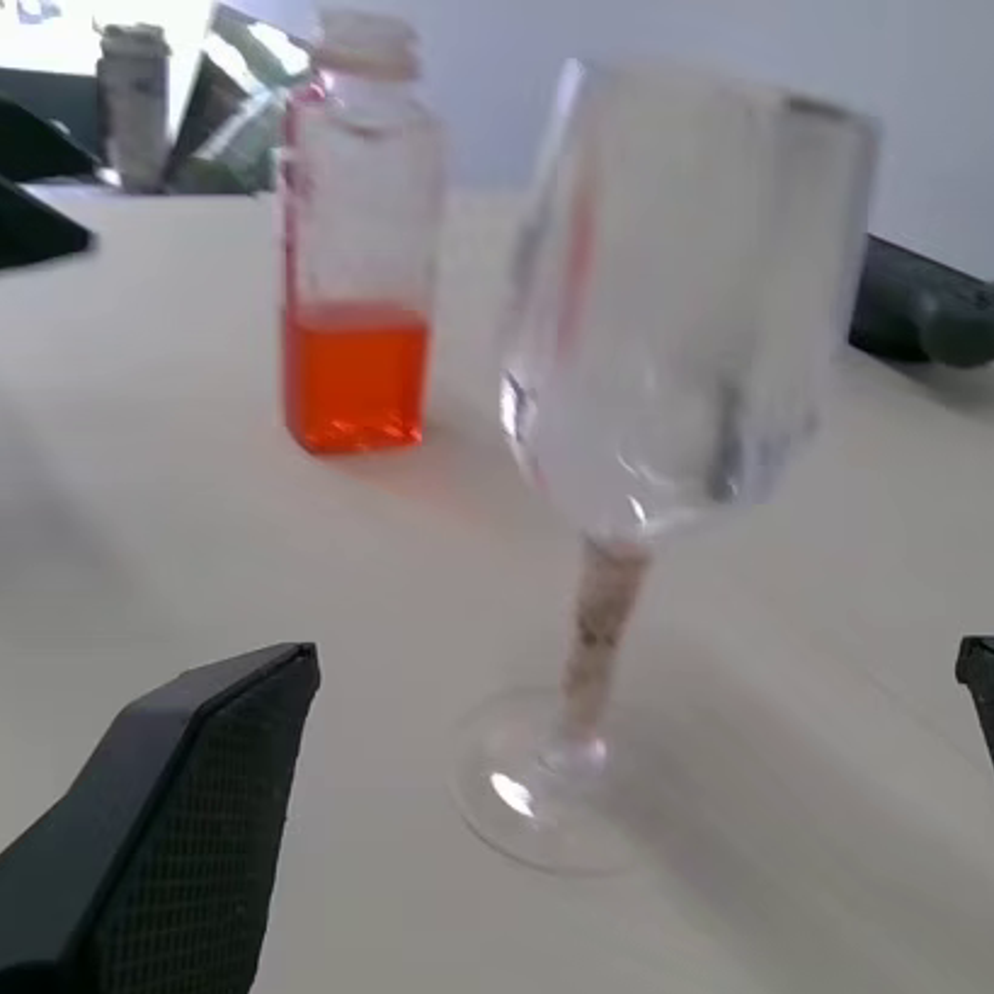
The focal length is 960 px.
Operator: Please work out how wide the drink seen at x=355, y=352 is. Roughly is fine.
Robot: approx. 5 cm
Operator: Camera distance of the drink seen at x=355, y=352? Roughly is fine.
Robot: approx. 37 cm
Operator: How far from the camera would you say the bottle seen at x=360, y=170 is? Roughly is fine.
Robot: approx. 33 cm
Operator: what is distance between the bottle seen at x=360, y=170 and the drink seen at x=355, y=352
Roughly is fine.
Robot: approx. 7 cm
